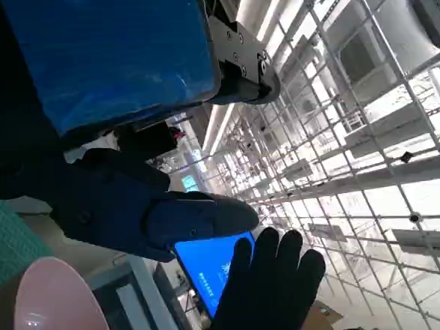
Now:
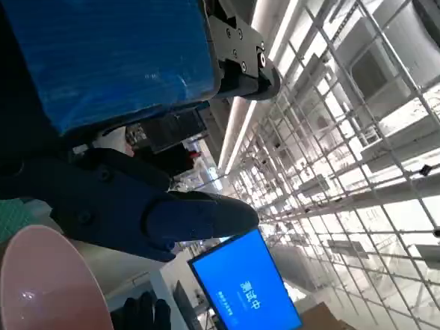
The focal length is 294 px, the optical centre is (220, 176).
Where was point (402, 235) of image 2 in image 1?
[380, 220]
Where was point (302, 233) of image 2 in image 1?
[284, 217]
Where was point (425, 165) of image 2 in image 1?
[406, 152]
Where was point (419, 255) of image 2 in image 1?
[394, 239]
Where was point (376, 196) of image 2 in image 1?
[357, 181]
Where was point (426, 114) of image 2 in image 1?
[411, 101]
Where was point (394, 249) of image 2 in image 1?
[371, 233]
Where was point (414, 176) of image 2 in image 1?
[395, 162]
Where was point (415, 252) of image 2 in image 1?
[391, 236]
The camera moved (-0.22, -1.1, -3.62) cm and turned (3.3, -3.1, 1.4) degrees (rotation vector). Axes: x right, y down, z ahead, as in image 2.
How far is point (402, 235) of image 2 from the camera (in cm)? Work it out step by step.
Same point in image 1: (380, 220)
Lens distortion: small
Corrected for the turn = (380, 220) rotated by (-3.3, 3.1, -1.4) degrees = (404, 235)
Parallax in x = 404 − 402 = 2 px, too small to triangulate
Depth by eye ≈ 383.5 cm
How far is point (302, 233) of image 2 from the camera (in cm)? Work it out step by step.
Same point in image 1: (284, 217)
Lens distortion: small
Corrected for the turn = (284, 217) rotated by (-3.3, 3.1, -1.4) degrees = (303, 233)
Parallax in x = 303 − 302 = 1 px, too small to triangulate
Depth by eye ≈ 612.9 cm
